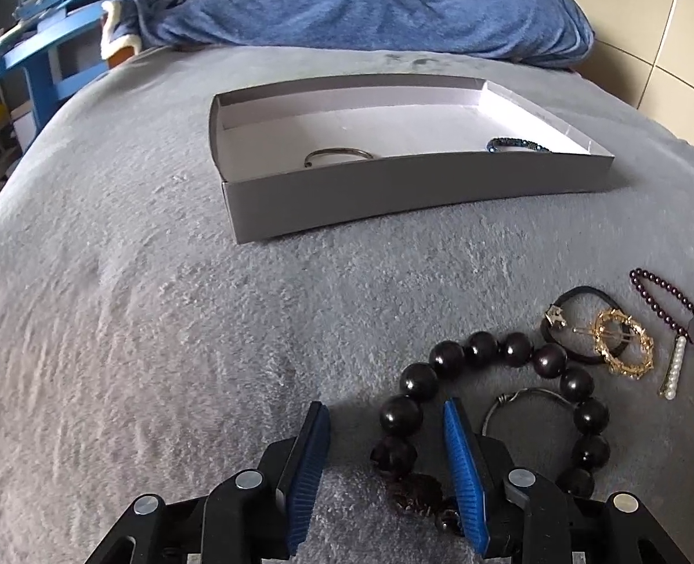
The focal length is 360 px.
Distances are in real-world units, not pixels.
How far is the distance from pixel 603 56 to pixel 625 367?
6.069 feet

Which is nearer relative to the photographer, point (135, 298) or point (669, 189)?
point (135, 298)

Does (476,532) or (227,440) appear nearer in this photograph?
(476,532)

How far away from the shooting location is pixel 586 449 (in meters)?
0.092

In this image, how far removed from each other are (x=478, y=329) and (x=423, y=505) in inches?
3.10

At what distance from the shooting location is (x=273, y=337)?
0.140 m

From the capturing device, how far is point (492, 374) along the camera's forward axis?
0.416ft

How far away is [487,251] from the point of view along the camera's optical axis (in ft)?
0.587

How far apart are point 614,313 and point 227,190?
194 mm

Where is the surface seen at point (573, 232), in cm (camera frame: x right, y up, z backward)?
(14.5, 3.6, -19.9)

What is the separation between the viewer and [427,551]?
0.083m

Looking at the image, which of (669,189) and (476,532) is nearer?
(476,532)

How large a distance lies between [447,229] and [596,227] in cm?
12.1

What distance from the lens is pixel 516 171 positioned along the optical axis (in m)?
0.200

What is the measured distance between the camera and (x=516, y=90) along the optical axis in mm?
492

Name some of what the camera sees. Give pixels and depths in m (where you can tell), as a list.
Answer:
- big black bead bracelet (505, 347)
- grey shallow box (418, 189): 0.188 m
- thin metal ring (340, 154)
- blue bead bracelet (516, 143)
- grey blanket (127, 318): 0.147 m
- blue duvet (365, 3)

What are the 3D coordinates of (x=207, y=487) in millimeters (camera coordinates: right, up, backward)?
(-48, -64, -97)

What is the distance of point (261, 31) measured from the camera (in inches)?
28.81
